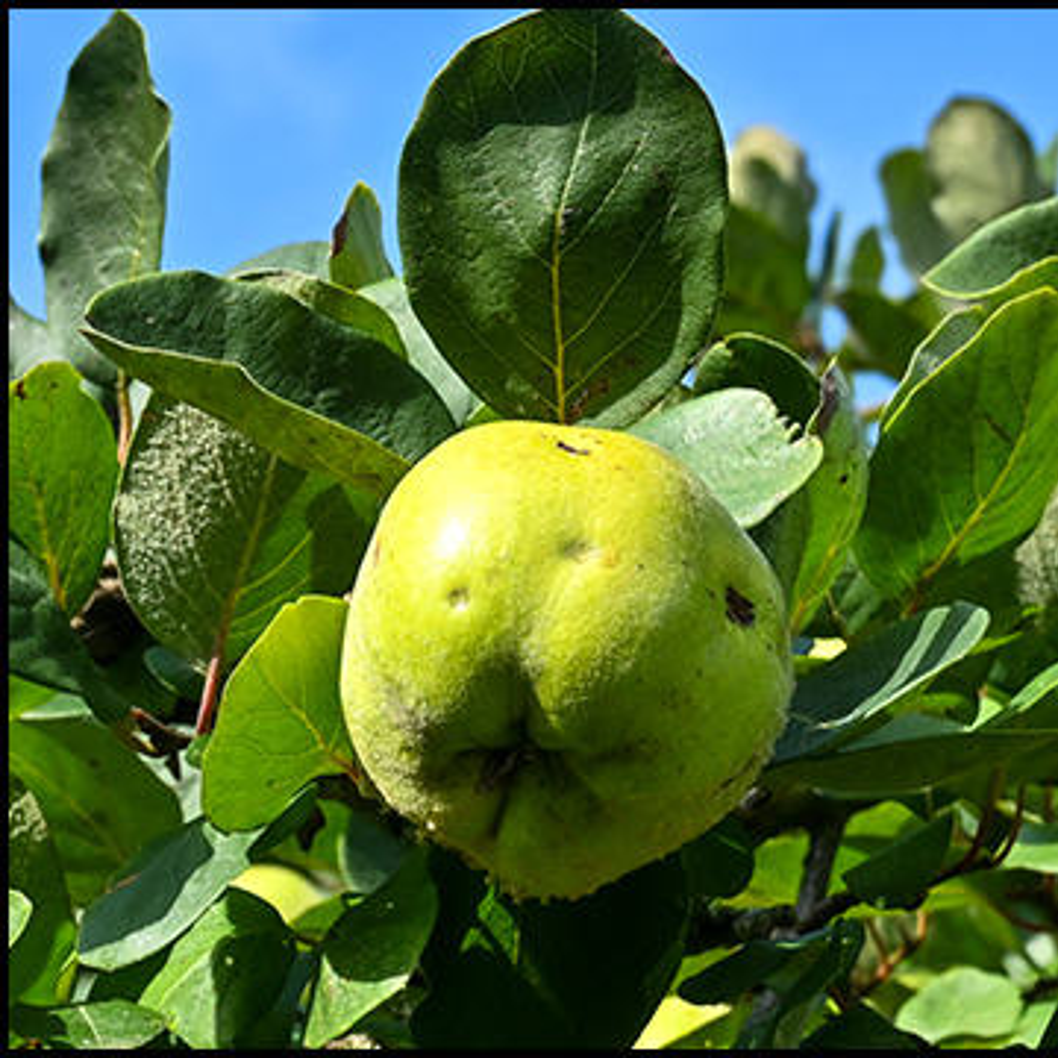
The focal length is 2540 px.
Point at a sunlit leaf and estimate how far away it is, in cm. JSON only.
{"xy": [565, 216], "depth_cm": 49.8}
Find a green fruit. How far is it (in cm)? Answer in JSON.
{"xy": [559, 656], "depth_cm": 42.4}
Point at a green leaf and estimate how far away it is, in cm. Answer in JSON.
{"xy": [274, 374], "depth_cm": 49.2}
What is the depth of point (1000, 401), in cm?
54.1
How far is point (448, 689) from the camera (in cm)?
42.9
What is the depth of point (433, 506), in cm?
43.7
